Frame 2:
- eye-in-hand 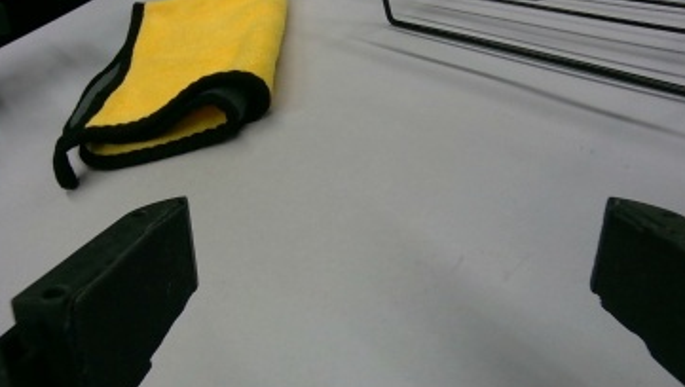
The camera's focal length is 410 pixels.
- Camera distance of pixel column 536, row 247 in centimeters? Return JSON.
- {"value_cm": 16.1}
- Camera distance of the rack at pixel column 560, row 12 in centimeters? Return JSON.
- {"value_cm": 25.2}
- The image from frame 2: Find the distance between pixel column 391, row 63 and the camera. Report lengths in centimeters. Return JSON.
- {"value_cm": 26.8}
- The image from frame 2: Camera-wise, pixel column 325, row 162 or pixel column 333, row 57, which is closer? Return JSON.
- {"value": "pixel column 325, row 162"}
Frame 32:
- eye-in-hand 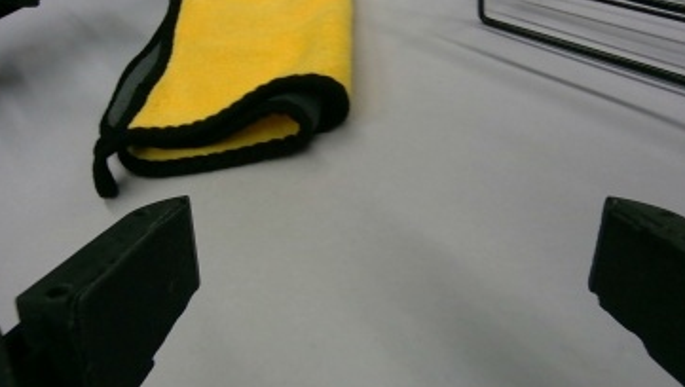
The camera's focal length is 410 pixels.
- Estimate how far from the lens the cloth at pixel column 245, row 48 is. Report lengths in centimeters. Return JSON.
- {"value_cm": 26.4}
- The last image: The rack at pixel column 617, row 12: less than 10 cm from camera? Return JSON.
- {"value": false}
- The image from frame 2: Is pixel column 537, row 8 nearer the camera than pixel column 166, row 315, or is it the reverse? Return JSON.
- {"value": "pixel column 166, row 315"}
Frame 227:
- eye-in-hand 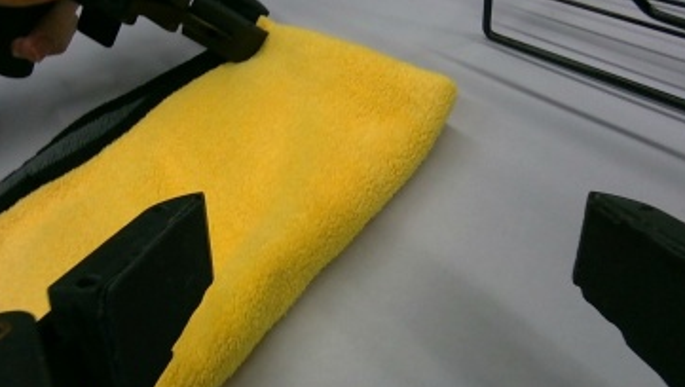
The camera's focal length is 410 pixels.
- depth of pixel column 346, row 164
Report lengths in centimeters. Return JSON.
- {"value_cm": 16.2}
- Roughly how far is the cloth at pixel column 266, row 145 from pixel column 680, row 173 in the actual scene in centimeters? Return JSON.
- {"value_cm": 16.8}
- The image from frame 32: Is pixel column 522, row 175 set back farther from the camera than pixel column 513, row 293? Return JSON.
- {"value": true}
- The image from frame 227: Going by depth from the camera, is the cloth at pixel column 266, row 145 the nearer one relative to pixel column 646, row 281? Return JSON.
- {"value": false}
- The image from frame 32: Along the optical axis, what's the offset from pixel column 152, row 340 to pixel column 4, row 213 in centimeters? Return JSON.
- {"value_cm": 18.1}
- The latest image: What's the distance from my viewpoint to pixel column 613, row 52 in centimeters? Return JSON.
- {"value_cm": 19.8}
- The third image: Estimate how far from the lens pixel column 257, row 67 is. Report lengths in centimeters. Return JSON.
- {"value_cm": 21.9}
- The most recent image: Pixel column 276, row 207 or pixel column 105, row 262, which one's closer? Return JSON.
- {"value": "pixel column 105, row 262"}
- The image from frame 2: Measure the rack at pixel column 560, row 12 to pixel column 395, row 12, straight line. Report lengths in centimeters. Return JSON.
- {"value_cm": 11.6}
